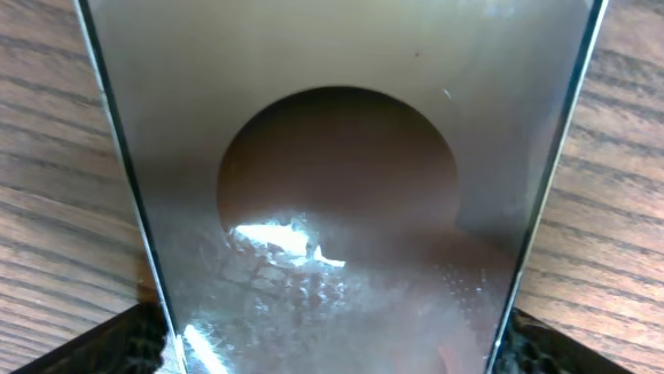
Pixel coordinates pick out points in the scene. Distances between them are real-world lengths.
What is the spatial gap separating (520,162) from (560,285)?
44mm

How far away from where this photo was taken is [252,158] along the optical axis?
6.8 centimetres

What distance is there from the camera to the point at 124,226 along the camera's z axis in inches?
3.24

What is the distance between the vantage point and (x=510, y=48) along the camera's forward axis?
0.199 feet

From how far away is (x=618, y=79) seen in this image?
71 millimetres

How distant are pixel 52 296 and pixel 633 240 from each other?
0.468 ft

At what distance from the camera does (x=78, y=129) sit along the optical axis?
0.072 m

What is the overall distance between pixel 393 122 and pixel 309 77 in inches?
0.65

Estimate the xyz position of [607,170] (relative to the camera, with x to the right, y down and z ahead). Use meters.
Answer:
(0.059, -0.004, 0.080)

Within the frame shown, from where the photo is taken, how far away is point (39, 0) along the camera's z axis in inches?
2.45

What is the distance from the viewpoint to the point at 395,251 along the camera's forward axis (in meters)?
0.077

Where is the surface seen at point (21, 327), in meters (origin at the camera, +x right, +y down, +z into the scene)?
(-0.082, 0.037, 0.096)

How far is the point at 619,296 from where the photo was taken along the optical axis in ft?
0.316

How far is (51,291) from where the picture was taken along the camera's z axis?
9.1cm

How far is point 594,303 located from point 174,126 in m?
0.110

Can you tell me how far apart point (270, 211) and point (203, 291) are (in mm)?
27

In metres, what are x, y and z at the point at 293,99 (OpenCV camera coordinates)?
(-0.007, -0.015, 0.063)

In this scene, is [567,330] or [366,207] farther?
[567,330]

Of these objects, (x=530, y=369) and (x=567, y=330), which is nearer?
(x=530, y=369)

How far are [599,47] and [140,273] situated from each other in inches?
4.23

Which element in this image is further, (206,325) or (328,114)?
(206,325)
